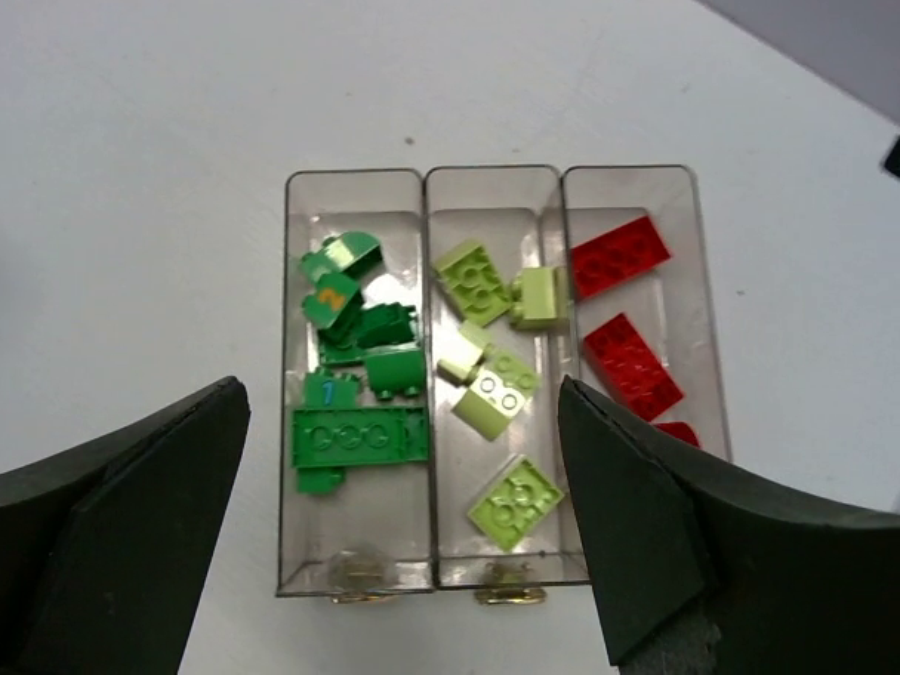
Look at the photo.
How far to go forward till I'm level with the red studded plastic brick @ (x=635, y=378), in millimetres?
About 115 millimetres, forward only.
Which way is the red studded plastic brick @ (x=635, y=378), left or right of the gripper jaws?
Easy: right.
